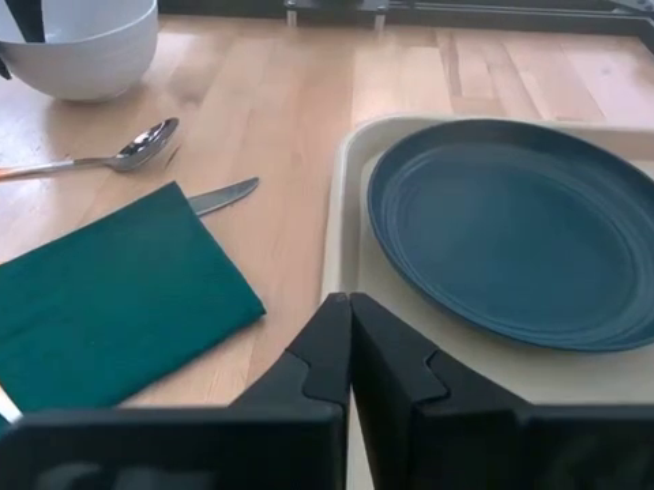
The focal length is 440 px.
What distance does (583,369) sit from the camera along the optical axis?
240mm

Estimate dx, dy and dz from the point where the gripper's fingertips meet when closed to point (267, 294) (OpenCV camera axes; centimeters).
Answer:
(-4.2, 1.2, 15.7)

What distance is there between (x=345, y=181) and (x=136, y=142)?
0.16 m

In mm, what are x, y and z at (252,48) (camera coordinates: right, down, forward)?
(-83, -219, 490)

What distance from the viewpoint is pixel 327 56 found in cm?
48.2

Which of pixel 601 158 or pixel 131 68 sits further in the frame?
pixel 131 68

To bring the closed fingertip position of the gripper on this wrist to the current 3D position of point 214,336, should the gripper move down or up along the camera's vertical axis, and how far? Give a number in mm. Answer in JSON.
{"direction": "down", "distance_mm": 31}

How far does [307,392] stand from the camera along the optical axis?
6.1cm

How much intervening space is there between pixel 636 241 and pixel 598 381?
0.10 metres

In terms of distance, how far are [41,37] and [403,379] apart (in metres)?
0.42

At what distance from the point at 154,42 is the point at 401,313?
0.34 metres

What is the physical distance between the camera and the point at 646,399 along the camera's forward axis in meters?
0.23

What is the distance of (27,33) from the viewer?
34.3 cm

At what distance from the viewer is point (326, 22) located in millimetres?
536

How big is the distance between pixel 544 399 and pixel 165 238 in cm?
23.5

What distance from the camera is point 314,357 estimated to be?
0.238 feet

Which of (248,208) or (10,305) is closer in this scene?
(10,305)

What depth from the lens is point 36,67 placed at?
13.46 inches

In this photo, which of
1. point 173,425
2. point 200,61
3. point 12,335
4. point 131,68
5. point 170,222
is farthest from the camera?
point 200,61

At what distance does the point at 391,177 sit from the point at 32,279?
23.6cm

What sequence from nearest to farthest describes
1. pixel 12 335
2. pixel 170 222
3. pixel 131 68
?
pixel 12 335, pixel 170 222, pixel 131 68

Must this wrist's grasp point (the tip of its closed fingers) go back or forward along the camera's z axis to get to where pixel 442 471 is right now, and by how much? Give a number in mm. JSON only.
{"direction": "back", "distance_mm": 53}

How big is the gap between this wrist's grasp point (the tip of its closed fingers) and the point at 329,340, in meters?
0.03

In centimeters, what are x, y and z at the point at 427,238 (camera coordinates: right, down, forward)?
(6.4, -0.4, 28.8)

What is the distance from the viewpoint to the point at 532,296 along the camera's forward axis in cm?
26.2

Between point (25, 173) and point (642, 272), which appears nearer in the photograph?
point (642, 272)

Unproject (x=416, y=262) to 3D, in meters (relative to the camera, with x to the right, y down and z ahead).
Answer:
(0.054, 0.010, 0.274)
